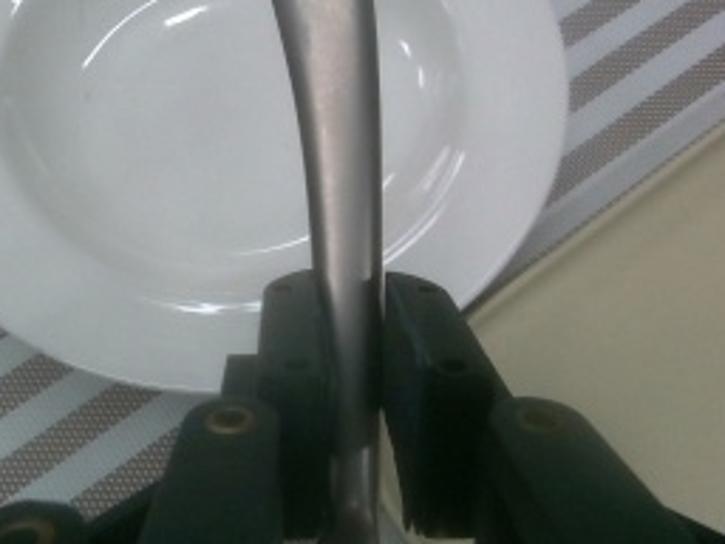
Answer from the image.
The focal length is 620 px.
What distance separates the spot at pixel column 321, row 432 from the camera? No need to be exact.
0.07 m
Am I right that the spot at pixel column 341, row 199 is closer to the camera than the spot at pixel column 171, row 97, or not? Yes or no?
Yes
what is distance of the spot at pixel column 290, row 366 to the camera
No need to be exact.
0.08 m
How much distance separates the camera from the spot at pixel column 239, row 4? No need to be exact.
0.23 m
Please report the distance between the lens and the spot at pixel column 491, row 213. No need to be exact.
0.19 m
Distance of the spot at pixel column 100, row 247 from the lens? No need to be exact.
0.18 m
I'm wondering how far the spot at pixel column 239, row 4 is from the spot at pixel column 321, row 432. No need to be exact.
0.20 m
